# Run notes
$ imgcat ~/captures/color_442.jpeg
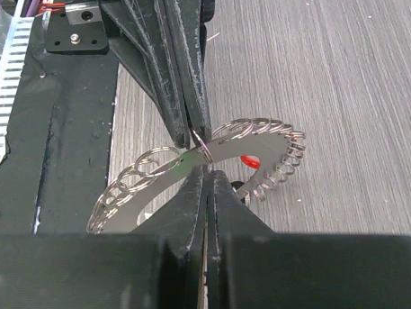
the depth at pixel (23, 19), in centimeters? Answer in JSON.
{"result_cm": 39.8}
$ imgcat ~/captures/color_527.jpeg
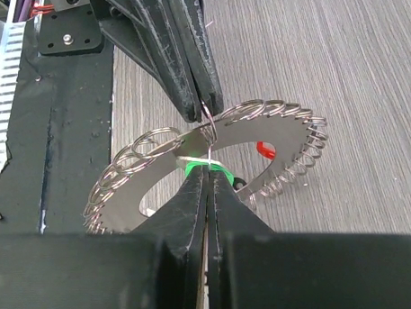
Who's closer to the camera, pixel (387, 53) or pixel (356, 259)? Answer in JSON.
{"result": "pixel (356, 259)"}
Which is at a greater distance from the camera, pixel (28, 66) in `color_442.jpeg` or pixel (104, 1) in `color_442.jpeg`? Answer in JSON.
{"result": "pixel (28, 66) in `color_442.jpeg`"}
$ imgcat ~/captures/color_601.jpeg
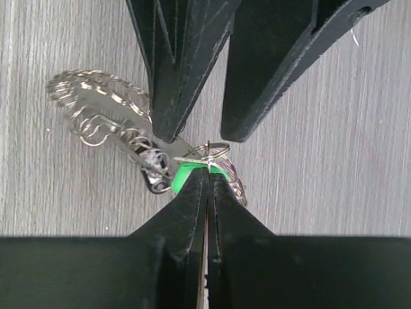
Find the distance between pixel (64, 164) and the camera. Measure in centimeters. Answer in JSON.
{"result_cm": 27.5}
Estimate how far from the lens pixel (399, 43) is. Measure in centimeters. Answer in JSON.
{"result_cm": 42.8}
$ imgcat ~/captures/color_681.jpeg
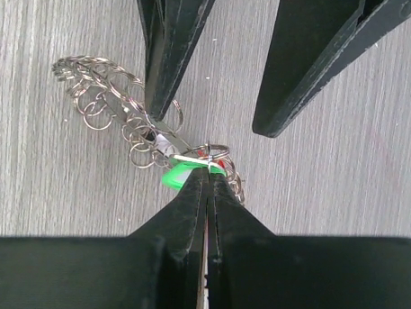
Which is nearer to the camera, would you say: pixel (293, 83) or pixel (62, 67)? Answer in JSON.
{"result": "pixel (293, 83)"}
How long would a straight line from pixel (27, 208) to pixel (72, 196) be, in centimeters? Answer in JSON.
{"result_cm": 3.2}
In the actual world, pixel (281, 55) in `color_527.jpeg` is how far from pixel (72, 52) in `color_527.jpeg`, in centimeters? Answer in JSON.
{"result_cm": 22.0}
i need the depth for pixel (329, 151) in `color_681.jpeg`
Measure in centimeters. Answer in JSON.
{"result_cm": 38.5}
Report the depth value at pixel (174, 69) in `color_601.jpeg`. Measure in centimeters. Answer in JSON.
{"result_cm": 12.9}
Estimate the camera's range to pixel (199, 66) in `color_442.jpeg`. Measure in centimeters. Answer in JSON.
{"result_cm": 13.9}
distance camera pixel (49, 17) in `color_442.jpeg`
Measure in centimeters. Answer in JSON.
{"result_cm": 39.4}
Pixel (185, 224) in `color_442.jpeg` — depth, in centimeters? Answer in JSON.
{"result_cm": 8.8}
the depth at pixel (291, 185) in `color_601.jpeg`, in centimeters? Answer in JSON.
{"result_cm": 38.0}
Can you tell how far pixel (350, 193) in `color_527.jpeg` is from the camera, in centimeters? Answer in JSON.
{"result_cm": 29.8}
